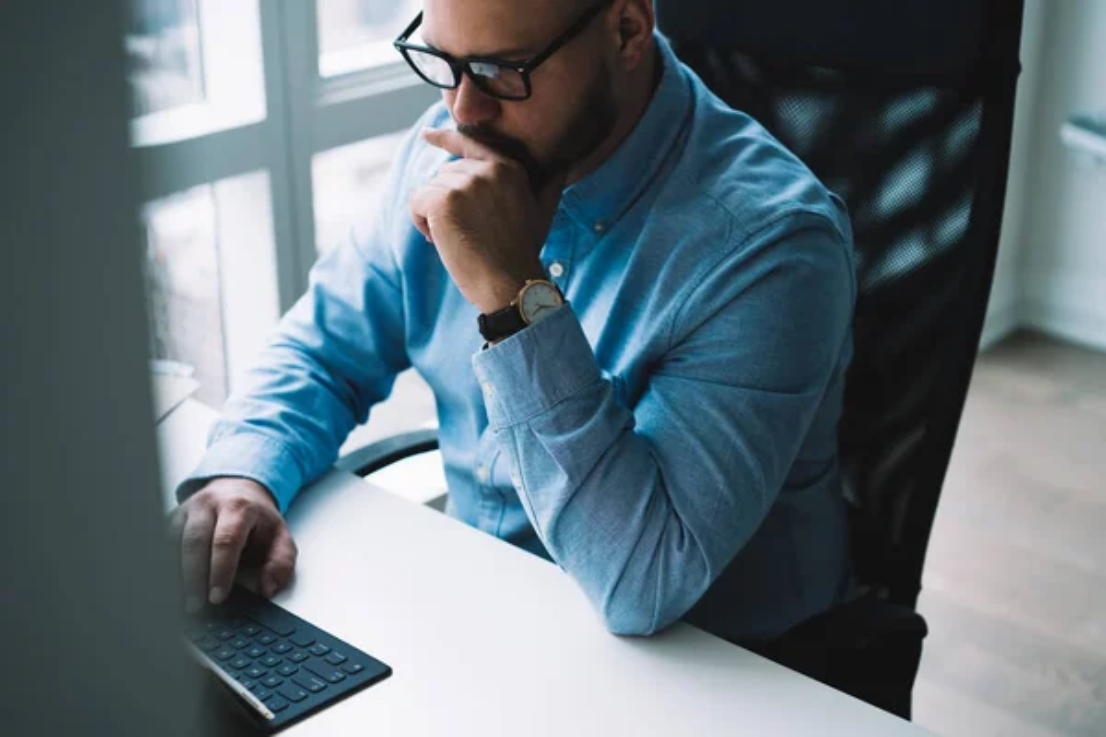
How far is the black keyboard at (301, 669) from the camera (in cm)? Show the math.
Endpoints: (190, 615), (344, 699)
Physical size ≈ 14.0 cm
Size in pixels = √((344 − 190)² + (699 − 615)²) = 175 px
Focal length ≈ 1290 px
Distance from the camera = focal length × physical size ÷ size in pixels = 1290 × 14.0 ÷ 175 = 103.2 cm
